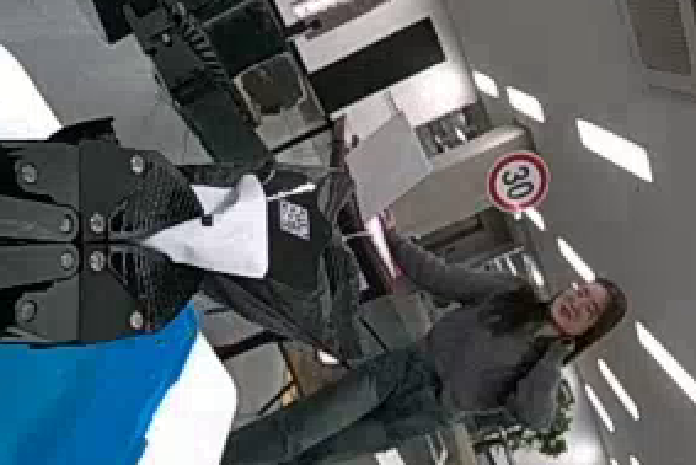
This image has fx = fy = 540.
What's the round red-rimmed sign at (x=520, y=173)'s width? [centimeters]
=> 43.7 cm
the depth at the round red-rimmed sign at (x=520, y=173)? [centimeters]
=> 379.9 cm
